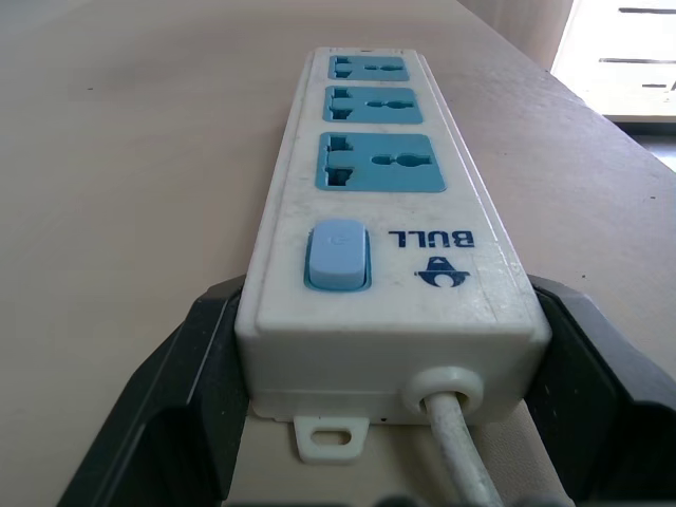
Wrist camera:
What's the range from the camera to pixel x=492, y=394? No need to be exact.
Approx. 8 cm
Which sits in front relative to the camera, pixel x=372, y=212 or pixel x=562, y=314?
Pixel x=562, y=314
Please report the distance between the lens and pixel x=546, y=340. No need to be exact.
Approx. 7 cm
